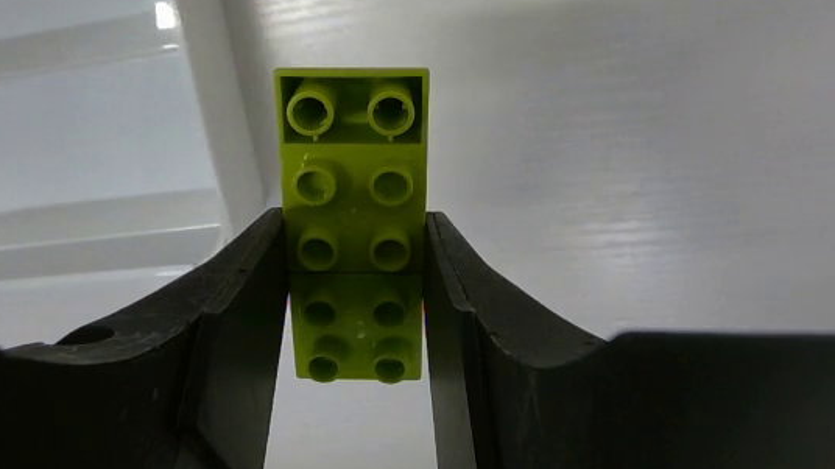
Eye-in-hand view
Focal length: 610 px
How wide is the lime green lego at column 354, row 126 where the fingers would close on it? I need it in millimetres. 30 millimetres
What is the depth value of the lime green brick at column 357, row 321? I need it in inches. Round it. 6 inches
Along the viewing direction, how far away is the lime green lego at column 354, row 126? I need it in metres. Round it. 0.13 metres
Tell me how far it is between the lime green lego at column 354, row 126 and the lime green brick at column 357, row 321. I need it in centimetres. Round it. 5 centimetres
